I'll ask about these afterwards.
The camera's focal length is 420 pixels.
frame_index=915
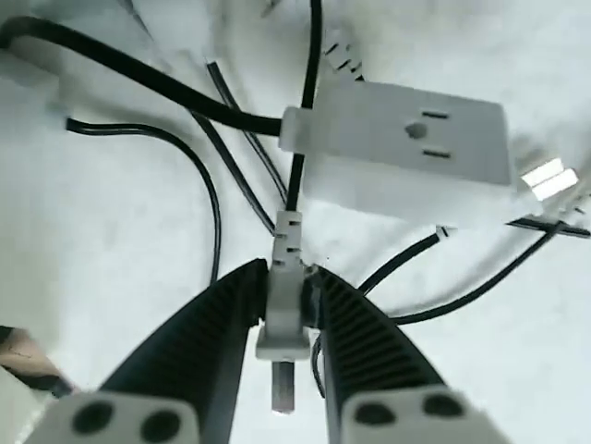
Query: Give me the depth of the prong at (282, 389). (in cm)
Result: 12.7 centimeters
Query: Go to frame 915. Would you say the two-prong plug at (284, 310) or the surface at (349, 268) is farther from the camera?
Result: The surface at (349, 268)
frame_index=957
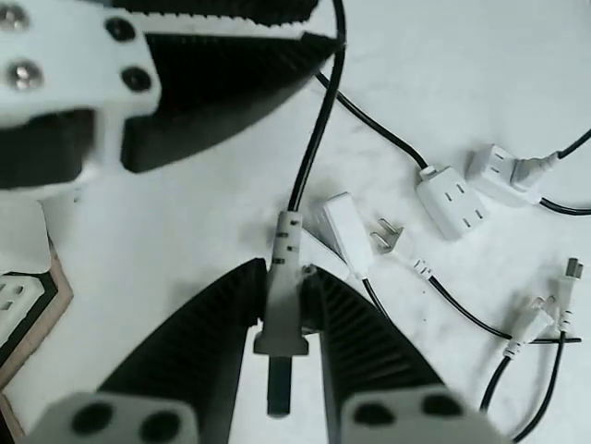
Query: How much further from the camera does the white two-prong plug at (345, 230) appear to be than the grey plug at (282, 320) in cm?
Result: 13.7 centimeters
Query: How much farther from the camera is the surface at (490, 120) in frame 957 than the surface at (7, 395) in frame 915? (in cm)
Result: 9.6 centimeters
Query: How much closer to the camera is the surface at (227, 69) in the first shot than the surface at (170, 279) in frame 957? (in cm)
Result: 10.4 centimeters
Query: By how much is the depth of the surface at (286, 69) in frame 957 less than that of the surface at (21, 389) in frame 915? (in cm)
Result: 12.0 centimeters
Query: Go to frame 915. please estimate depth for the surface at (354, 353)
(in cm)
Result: 9.5 centimeters
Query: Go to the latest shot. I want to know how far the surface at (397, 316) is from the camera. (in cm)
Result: 28.4 centimeters
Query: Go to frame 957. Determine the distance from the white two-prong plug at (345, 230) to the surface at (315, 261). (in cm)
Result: 2.8 centimeters
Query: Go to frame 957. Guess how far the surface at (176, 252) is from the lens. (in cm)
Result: 26.4 centimeters
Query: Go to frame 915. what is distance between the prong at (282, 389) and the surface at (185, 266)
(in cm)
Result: 9.5 centimeters
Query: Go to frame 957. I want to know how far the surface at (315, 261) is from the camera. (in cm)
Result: 25.2 centimeters
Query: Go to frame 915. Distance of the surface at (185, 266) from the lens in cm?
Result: 20.1 centimeters
